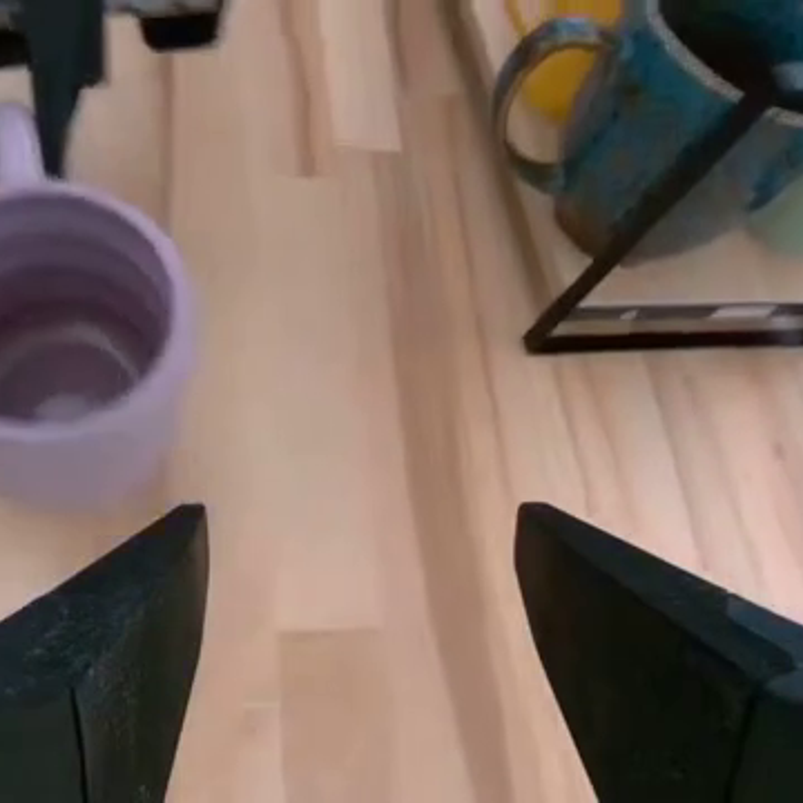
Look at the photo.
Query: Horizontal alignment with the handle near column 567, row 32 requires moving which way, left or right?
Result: right
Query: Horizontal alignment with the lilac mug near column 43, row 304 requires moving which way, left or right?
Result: left
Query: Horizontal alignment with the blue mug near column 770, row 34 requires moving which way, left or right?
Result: right
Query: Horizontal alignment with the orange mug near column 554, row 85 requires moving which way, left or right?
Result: right
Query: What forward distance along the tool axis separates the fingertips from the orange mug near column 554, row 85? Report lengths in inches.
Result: approximately 12.5 in
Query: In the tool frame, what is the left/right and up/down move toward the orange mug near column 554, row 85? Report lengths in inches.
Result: 4.7 in right and 3.2 in up
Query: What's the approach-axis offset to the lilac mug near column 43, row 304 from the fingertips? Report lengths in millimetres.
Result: approximately 156 mm
